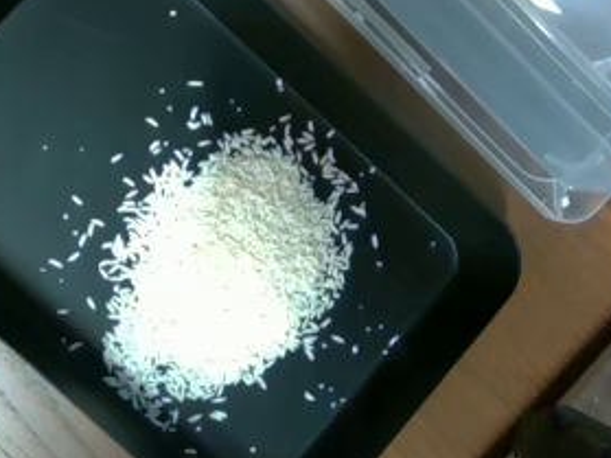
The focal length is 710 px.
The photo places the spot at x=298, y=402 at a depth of 357 mm.
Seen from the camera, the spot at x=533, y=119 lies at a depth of 347 mm.
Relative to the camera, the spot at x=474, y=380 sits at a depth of 383 mm.
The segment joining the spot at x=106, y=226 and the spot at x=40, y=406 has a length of 91 mm.
